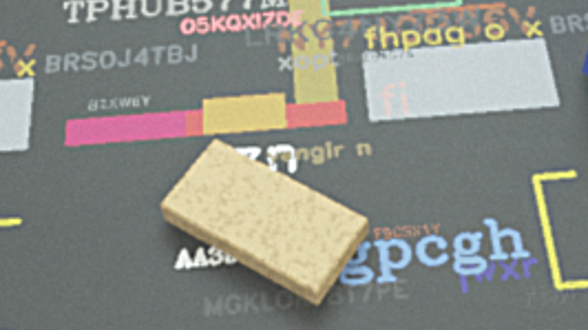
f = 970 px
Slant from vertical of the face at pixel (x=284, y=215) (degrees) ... 90
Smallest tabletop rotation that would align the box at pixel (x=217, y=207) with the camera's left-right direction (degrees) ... 34
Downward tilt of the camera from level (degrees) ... 57
